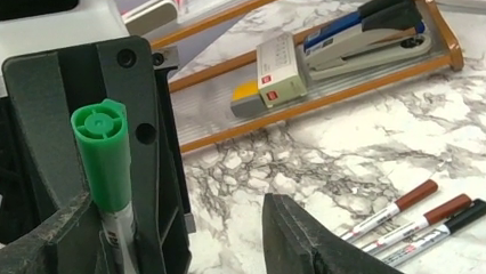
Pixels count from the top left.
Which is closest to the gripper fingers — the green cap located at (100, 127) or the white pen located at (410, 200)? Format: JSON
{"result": "green cap"}
